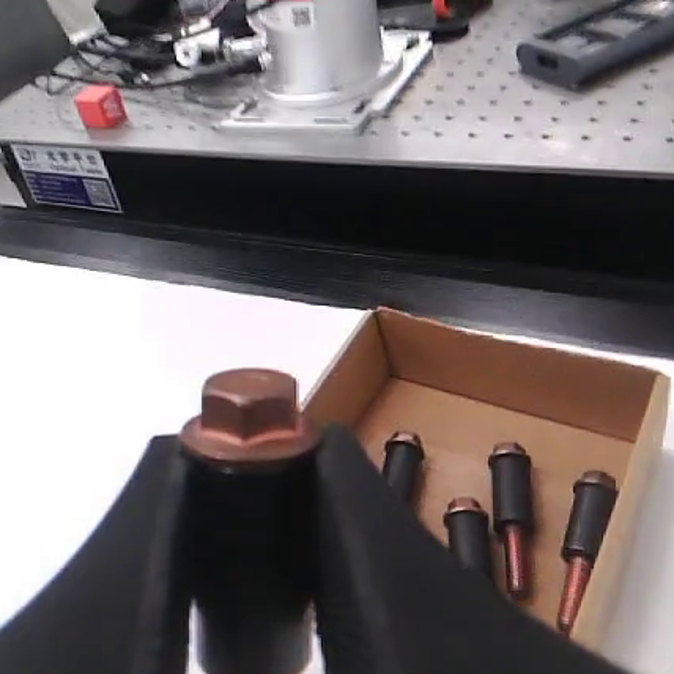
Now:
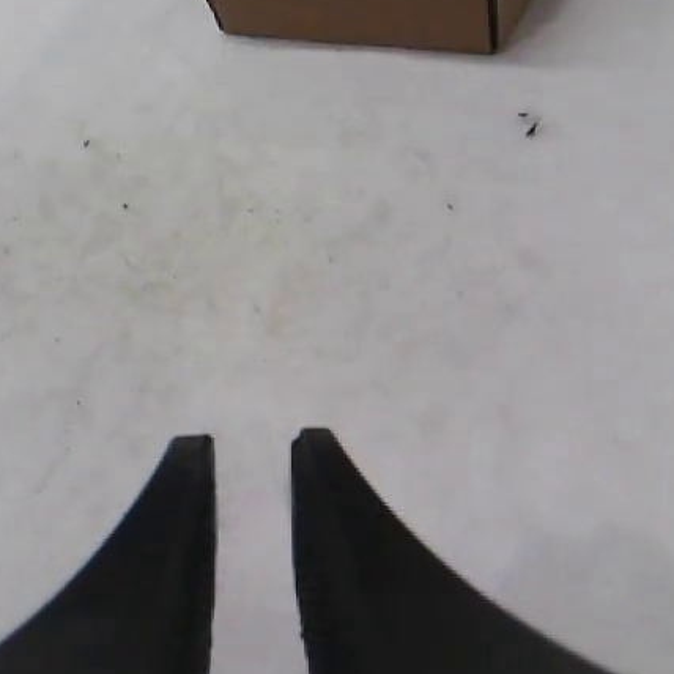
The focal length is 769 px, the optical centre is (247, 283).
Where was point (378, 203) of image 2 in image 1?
out of view
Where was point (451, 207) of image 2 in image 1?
out of view
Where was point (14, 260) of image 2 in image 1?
out of view
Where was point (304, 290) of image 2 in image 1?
out of view
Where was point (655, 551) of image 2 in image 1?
out of view
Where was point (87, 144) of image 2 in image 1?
out of view
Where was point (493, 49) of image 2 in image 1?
out of view
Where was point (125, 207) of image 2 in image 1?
out of view
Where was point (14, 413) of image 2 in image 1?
out of view
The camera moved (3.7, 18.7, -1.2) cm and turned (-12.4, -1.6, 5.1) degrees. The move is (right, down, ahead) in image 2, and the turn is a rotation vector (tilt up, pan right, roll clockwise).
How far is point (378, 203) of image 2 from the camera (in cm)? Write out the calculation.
In image 1: out of view, so can't triangulate
Depth ≈ 27.5 cm
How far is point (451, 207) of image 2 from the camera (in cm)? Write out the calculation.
In image 1: out of view, so can't triangulate
Depth ≈ 26.3 cm
